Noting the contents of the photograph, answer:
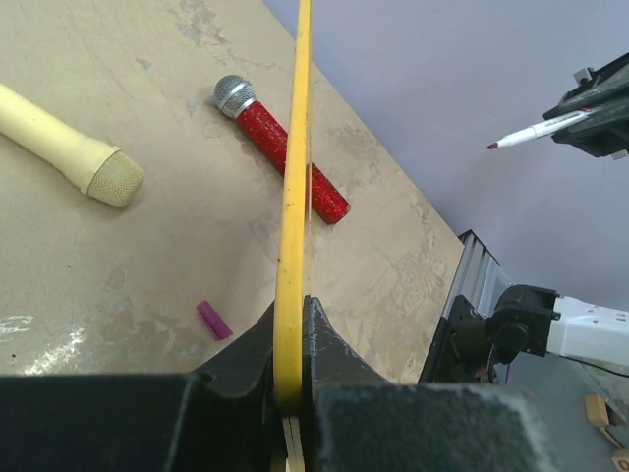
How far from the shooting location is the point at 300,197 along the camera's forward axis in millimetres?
103

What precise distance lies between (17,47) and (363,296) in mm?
454

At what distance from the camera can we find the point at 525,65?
1.956 feet

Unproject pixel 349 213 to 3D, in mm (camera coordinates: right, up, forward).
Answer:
(42, 37, 567)

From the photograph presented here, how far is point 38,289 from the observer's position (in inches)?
11.24

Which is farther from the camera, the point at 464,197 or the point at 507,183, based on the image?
the point at 464,197

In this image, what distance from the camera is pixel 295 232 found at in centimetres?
9.6

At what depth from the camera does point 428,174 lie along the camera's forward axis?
76.0 cm

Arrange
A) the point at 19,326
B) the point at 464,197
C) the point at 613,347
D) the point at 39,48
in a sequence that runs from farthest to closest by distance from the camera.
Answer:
1. the point at 464,197
2. the point at 613,347
3. the point at 39,48
4. the point at 19,326

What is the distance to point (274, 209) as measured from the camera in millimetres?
476

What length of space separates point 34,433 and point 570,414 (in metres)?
0.879

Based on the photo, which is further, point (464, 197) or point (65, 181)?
point (464, 197)

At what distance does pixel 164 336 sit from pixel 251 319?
88 millimetres

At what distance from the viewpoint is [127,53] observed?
440 mm

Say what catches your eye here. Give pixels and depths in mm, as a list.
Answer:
- cream microphone [68,147]: 309 mm
- small magenta cap [212,319]: 352 mm

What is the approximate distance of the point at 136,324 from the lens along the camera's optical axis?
318 millimetres

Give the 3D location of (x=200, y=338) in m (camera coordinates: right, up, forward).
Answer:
(-0.109, -0.090, 0.346)
